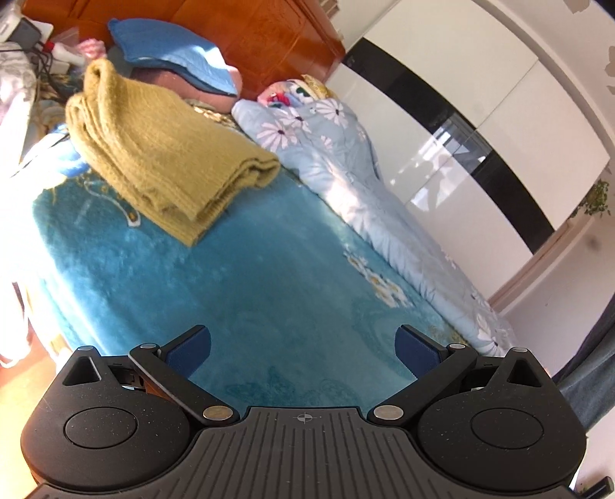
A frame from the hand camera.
In this picture, how far from the camera is the bed at (x=268, y=291)?
34.2 cm
how much further back is the spot at (x=449, y=54) compared to the spot at (x=95, y=185)
120.5 cm
need distance the bed at (x=268, y=291) to the spot at (x=437, y=176)
187.4 cm
From where the camera stands, is the spot at (x=313, y=246) or the spot at (x=437, y=176) closer?
the spot at (x=313, y=246)
